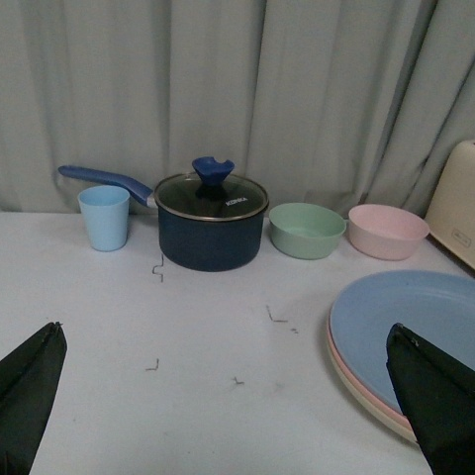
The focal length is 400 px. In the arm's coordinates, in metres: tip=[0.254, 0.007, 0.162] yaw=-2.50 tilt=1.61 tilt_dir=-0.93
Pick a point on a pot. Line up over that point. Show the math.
Pot: pixel (200, 244)
Where the gripper would land: below the image
Gap right in the image: about 0.026 m
Gap up in the image: about 0.404 m
Image right, in the arm's axes = (cos(yaw), sin(yaw)) = (cos(-2.50), sin(-2.50)) = (-0.801, -0.598)
Image up, in the arm's axes = (-sin(yaw), cos(yaw)) = (0.598, -0.801)
Move = gap right * image right + gap up * image up = 0.026 * (-0.801, -0.598) + 0.404 * (0.598, -0.801) = (0.221, -0.339) m
Goal = tip + move = (0.254, 0.007) + (0.221, -0.339) = (0.475, -0.332) m
Length of the move = sqrt(0.221^2 + (-0.339)^2) = 0.405 m
Lined up before moving (within 0.02 m)? 0.405 >= 0.02, so no
